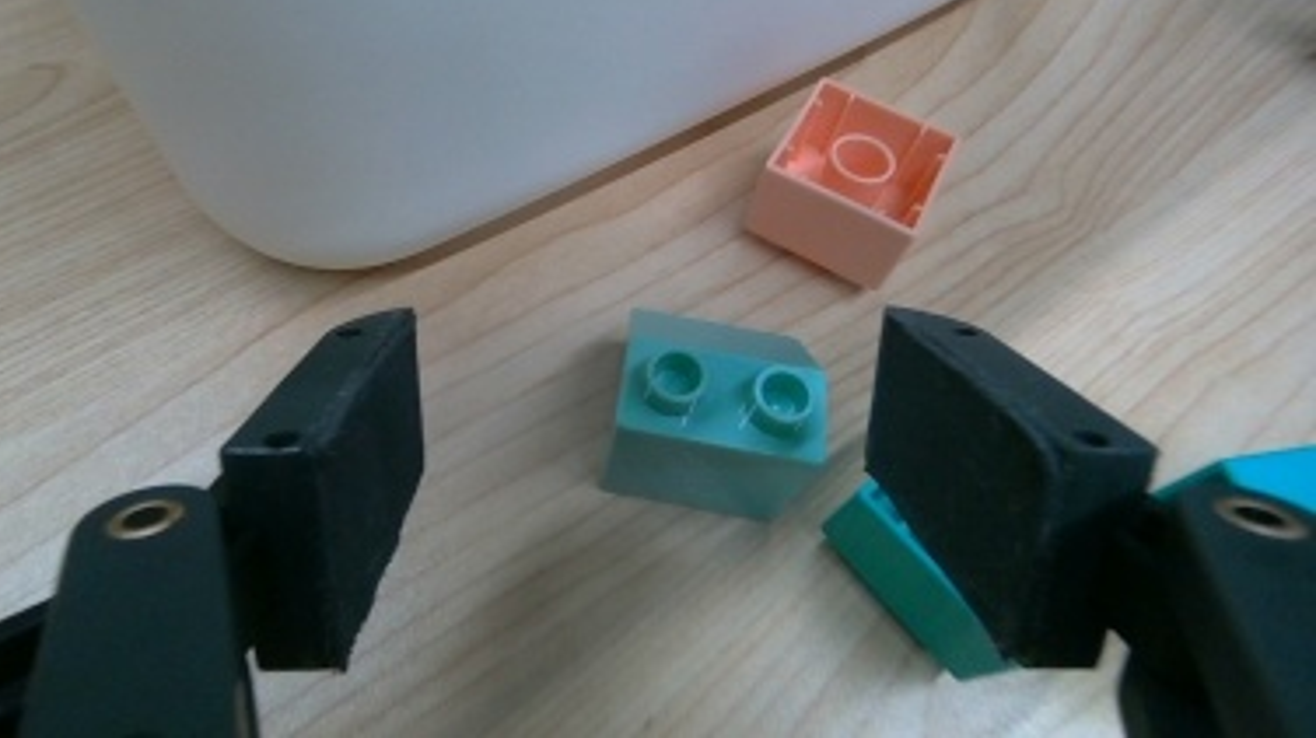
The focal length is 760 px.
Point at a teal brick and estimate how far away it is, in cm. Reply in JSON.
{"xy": [719, 410], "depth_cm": 11.5}
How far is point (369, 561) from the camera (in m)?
0.079
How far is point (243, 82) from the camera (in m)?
0.102
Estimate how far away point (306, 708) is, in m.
0.116
